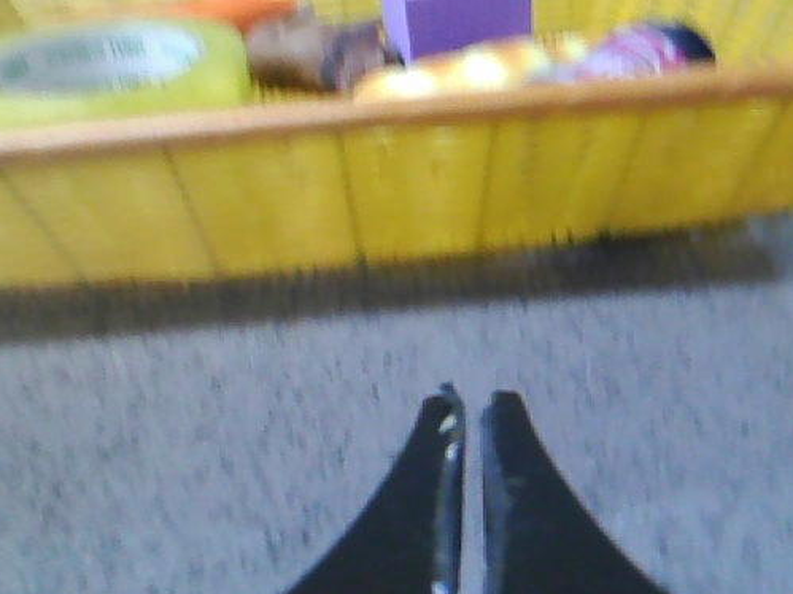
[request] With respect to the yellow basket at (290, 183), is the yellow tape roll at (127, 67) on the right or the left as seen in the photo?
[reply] left
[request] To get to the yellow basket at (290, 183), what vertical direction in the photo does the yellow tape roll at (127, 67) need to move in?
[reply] down
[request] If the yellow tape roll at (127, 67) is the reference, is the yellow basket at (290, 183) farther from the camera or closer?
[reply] closer
